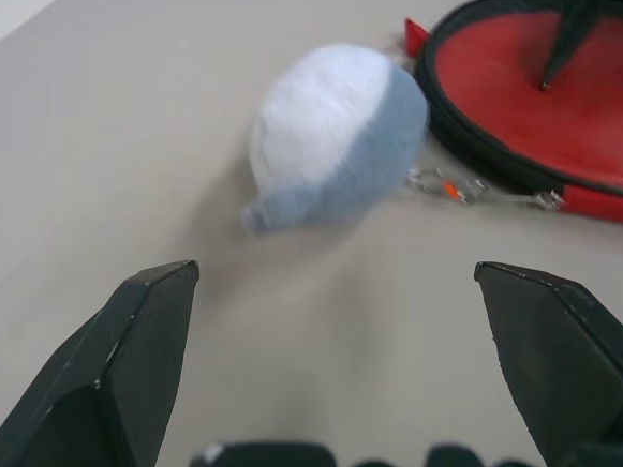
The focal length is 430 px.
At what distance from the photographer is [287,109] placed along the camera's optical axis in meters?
0.17

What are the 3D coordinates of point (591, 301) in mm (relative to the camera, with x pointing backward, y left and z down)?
(-73, -48, 12)

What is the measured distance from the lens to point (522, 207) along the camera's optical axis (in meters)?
0.20

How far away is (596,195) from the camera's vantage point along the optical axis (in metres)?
0.18

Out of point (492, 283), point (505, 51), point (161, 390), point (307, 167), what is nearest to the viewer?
point (161, 390)

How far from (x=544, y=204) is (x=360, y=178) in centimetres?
9.1

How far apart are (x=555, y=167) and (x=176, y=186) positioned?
18.2 cm

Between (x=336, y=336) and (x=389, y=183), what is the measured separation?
6.5cm

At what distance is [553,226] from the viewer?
19.7cm

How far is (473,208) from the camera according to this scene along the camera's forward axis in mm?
204

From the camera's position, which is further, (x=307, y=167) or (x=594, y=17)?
(x=594, y=17)

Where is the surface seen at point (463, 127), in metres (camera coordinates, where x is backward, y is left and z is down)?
(-0.208, -0.075, -0.052)

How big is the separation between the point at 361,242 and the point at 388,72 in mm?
73

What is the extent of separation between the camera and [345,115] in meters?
0.16

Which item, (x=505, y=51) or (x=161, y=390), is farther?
(x=505, y=51)

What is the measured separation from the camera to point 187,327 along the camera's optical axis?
0.10 m

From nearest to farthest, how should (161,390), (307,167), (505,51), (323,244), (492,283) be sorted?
1. (161,390)
2. (492,283)
3. (307,167)
4. (323,244)
5. (505,51)

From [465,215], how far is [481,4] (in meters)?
0.15

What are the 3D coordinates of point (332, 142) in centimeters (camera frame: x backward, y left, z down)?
(-15.8, -0.8, -3.4)

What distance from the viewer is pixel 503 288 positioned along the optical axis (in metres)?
0.09

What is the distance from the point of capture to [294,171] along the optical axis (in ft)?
0.52

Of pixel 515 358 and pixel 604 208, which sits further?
pixel 604 208
